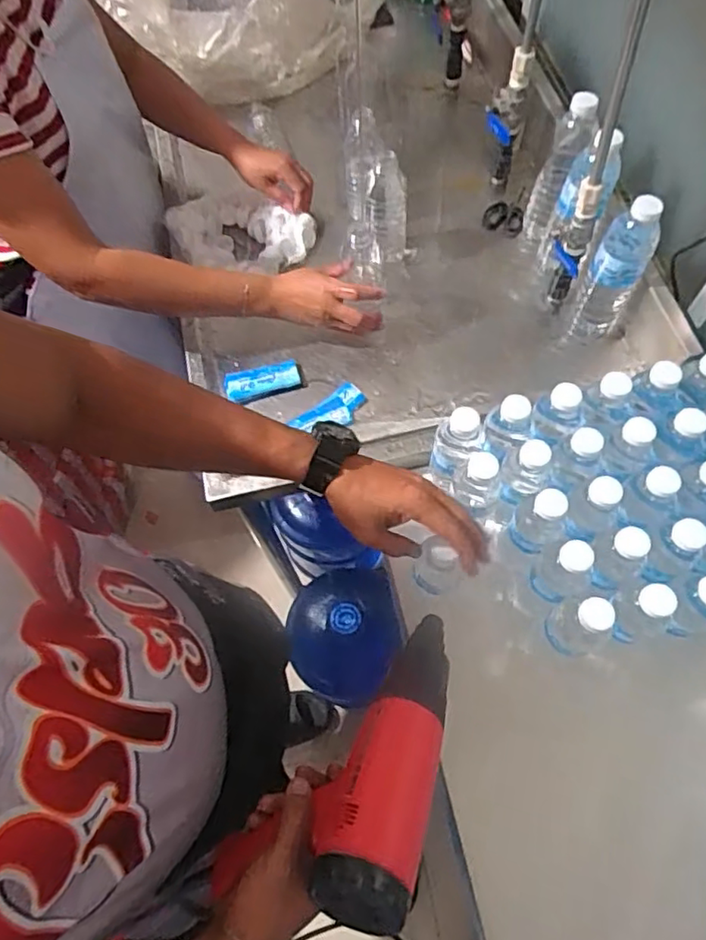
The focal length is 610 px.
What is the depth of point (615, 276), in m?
0.740
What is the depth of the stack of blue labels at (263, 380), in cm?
85.0
